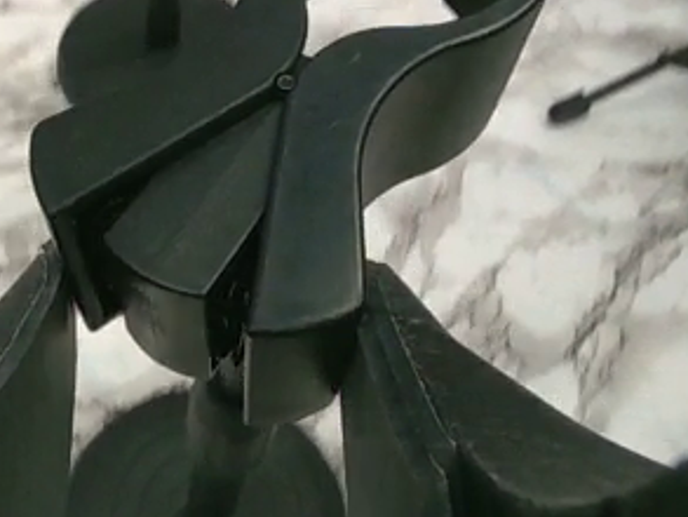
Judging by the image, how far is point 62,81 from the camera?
45.4 centimetres

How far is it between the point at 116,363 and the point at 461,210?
185 mm

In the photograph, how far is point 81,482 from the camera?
0.352 metres

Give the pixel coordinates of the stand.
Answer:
(212, 454)

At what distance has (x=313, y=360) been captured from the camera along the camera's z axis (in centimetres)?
12.4

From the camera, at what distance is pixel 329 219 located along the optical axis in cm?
12.2

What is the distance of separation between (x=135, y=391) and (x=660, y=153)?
0.307m

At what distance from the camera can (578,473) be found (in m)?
0.069

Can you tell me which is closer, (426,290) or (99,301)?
(99,301)

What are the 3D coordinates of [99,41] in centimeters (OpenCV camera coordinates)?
(-12.7, -11.3, 46.3)

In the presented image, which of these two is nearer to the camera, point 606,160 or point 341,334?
point 341,334

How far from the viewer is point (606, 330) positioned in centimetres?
44.0

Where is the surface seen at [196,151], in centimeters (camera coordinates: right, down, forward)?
(-2.1, -1.5, 12.9)

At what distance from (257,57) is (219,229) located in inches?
1.08

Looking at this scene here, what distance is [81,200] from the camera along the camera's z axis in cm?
12.3

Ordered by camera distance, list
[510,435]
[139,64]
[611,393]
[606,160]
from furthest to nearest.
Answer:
[606,160] → [139,64] → [611,393] → [510,435]

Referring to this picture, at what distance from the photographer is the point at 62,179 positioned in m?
0.124

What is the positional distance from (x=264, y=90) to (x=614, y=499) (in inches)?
3.79
